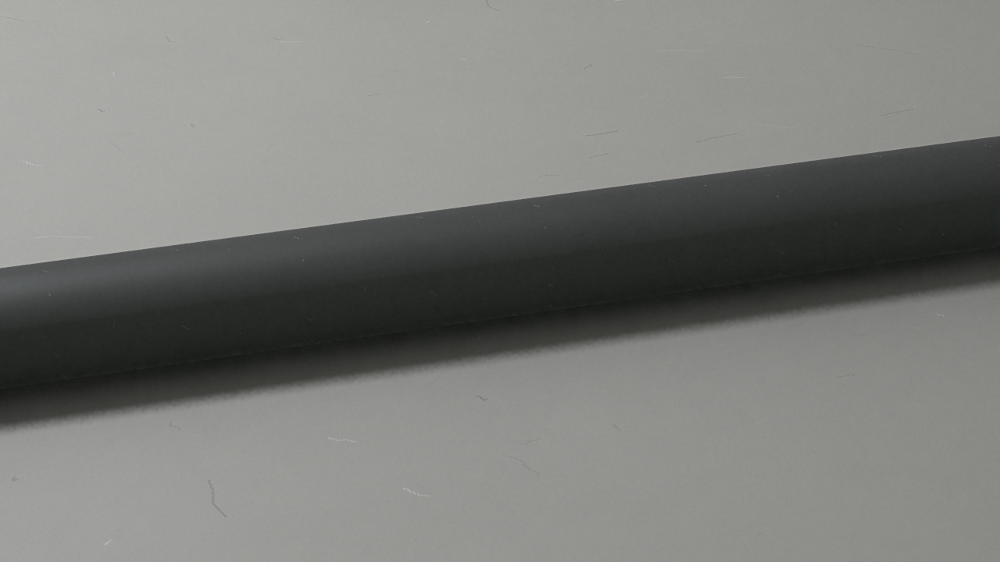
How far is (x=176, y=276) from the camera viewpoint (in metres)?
0.407

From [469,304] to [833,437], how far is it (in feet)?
0.266

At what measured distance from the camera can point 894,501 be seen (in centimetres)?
36.9

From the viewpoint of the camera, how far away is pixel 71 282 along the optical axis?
0.405 metres

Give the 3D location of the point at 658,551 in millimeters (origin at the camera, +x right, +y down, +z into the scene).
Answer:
(28, 48, 358)

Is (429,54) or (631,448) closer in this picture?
(631,448)

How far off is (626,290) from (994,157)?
0.087 metres

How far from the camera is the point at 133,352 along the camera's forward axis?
1.338ft

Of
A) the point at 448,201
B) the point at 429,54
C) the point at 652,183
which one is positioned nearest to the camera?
the point at 652,183

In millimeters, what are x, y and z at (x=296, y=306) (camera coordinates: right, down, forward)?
(-41, 5, 411)

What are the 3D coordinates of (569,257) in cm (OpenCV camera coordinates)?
(1.5, -0.5, 42.0)

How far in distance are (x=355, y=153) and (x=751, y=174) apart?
0.396 ft

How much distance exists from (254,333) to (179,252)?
2.3cm

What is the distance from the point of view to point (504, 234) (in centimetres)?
41.9

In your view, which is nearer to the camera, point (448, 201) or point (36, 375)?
point (36, 375)

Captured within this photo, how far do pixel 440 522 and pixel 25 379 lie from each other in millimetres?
97

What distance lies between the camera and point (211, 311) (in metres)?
0.407

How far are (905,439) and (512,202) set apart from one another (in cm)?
9.7

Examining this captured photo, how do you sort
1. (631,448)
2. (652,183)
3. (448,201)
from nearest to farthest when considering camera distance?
(631,448)
(652,183)
(448,201)

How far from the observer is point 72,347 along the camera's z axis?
403 mm

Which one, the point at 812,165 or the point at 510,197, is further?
the point at 510,197

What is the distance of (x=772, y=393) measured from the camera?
1.324ft

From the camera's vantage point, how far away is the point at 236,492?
14.93 inches
